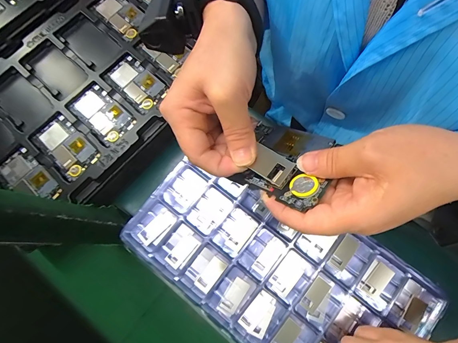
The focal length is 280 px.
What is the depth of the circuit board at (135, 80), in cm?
53.3
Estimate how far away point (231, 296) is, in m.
0.369
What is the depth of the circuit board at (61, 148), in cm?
50.1
